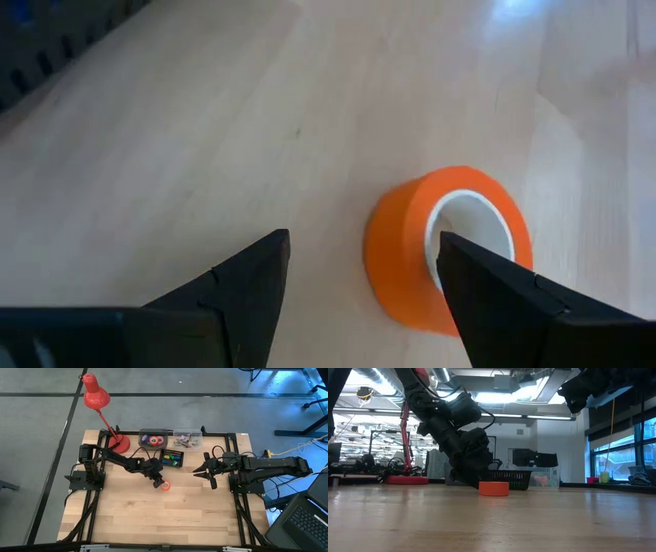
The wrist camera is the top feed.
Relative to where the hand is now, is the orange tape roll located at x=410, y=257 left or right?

right

